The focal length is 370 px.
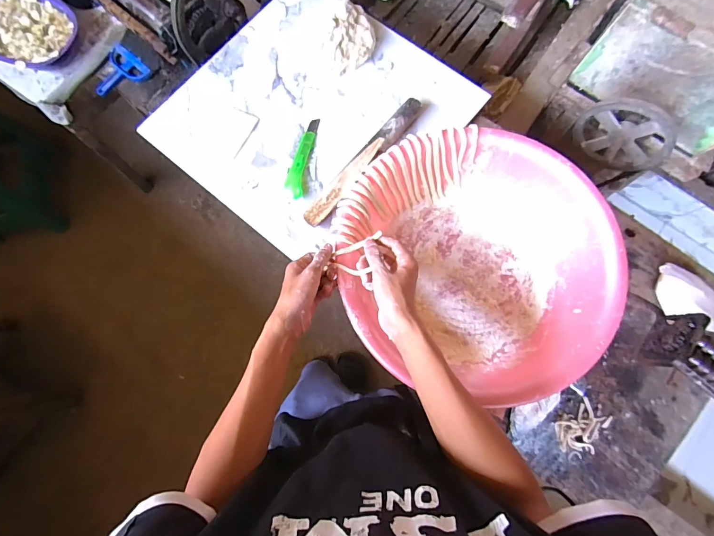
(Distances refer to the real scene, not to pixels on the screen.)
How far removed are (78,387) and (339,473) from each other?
55.79 inches

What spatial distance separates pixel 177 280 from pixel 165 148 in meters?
0.958

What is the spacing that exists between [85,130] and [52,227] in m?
0.554

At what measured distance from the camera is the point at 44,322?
146.3cm

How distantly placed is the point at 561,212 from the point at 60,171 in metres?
1.869

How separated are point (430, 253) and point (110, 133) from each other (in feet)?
4.978

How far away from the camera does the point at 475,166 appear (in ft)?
2.140

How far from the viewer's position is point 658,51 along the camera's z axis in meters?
0.801

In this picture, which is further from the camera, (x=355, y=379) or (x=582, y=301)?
(x=355, y=379)

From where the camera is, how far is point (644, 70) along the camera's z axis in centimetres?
84.8

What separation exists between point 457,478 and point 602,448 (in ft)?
1.289

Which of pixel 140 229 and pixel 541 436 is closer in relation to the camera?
pixel 541 436

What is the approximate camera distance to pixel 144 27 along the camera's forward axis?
79.2 cm

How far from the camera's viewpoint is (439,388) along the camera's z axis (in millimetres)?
440

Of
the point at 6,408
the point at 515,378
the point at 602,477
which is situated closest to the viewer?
the point at 515,378

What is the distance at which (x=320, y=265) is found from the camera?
1.727 feet

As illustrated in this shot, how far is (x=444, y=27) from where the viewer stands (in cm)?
128.7

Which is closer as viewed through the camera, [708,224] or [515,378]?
[515,378]

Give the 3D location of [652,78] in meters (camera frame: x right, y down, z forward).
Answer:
(0.649, -0.415, 0.850)

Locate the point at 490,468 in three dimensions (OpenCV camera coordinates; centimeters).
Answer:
(13.9, 20.8, 38.9)

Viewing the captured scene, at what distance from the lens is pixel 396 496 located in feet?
1.122

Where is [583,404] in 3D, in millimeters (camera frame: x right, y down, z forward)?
(375, 226, 627)

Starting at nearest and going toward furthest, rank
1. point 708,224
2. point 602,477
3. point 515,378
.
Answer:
point 515,378
point 602,477
point 708,224
